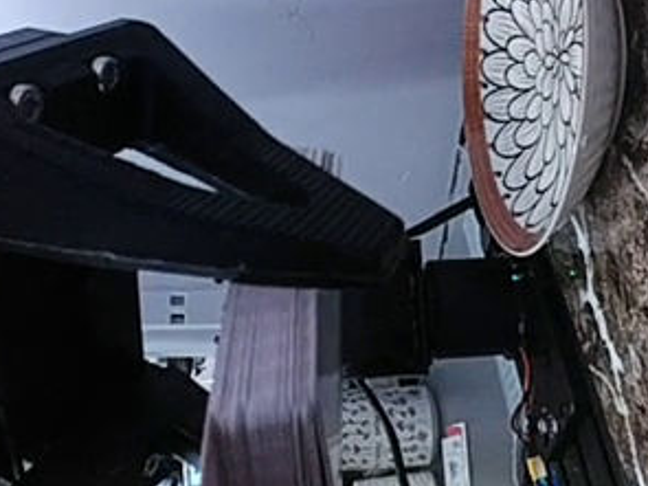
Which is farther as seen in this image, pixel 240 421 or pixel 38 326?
pixel 38 326

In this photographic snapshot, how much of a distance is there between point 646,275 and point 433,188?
361mm

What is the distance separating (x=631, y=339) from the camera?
1.068ft

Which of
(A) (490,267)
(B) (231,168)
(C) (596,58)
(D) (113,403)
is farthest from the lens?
(A) (490,267)

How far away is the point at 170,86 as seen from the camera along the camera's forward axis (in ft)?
0.451

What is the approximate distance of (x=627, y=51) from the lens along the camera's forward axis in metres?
0.315

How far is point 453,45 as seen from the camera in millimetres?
557

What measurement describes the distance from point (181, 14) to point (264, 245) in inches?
18.44

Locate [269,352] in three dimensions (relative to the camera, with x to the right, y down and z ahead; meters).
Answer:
(-0.007, 0.014, 0.095)

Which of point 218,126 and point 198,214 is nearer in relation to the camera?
point 198,214

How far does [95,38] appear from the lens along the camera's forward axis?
0.135 metres

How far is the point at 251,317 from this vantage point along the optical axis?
10.2cm

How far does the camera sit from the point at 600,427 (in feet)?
1.183

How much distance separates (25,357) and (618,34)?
272 millimetres

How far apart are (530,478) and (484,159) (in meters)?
0.209

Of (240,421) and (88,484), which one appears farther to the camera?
(88,484)

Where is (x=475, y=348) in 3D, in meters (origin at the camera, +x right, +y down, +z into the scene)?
(0.091, 0.065, 0.450)

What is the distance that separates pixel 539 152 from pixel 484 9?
0.346ft

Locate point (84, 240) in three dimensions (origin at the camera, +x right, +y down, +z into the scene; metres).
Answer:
(-0.035, 0.000, 0.106)

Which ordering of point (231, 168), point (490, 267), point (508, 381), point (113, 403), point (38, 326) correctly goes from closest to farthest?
point (231, 168), point (38, 326), point (113, 403), point (490, 267), point (508, 381)

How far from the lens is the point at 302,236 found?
106 millimetres

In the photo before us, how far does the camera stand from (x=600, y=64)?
0.933ft

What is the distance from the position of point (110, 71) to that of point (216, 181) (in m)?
0.028
